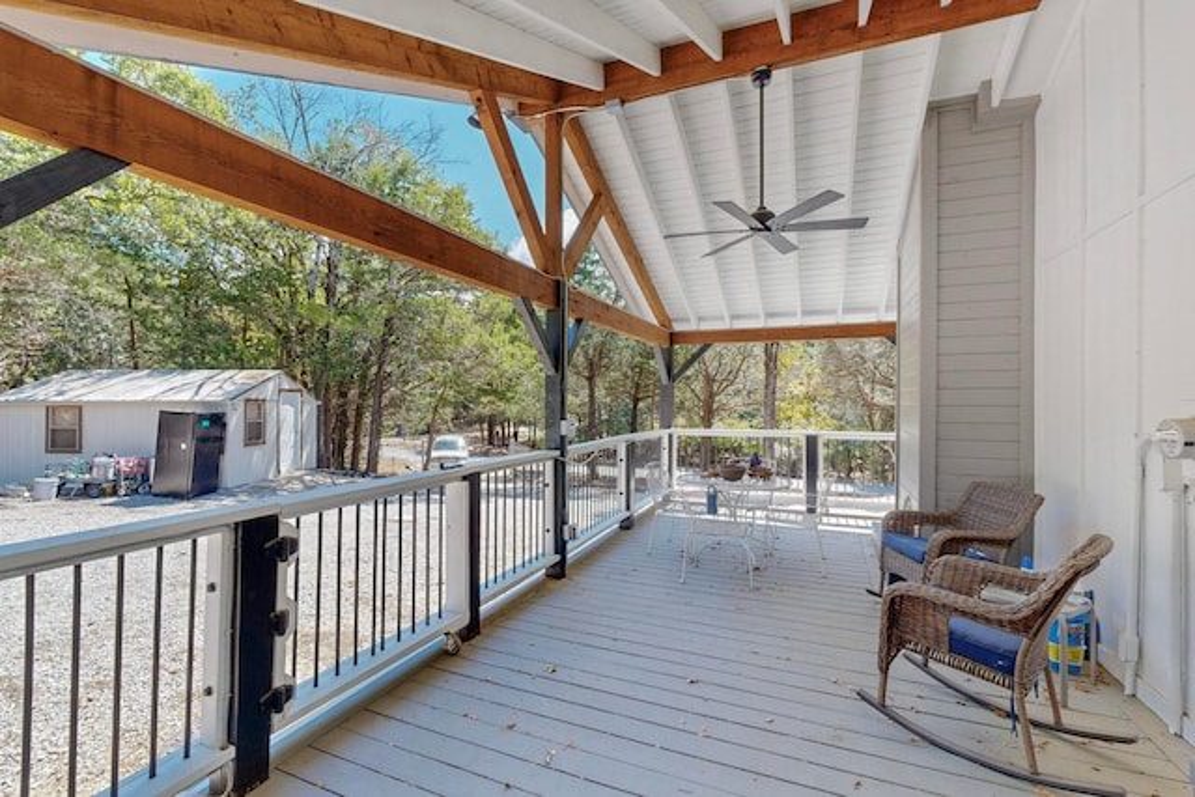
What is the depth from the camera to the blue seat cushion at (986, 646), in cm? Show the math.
Opposite edges: (948, 632), (1017, 656)
True size across the line of sight ≈ 30.0 cm
Size in the image = √((1017 - 948)² + (656 - 632)²) = 73 px
Focal length ≈ 530 px
Distance = focal length × true size / size in the image = 530 × 30.0 / 73 = 217.8 cm
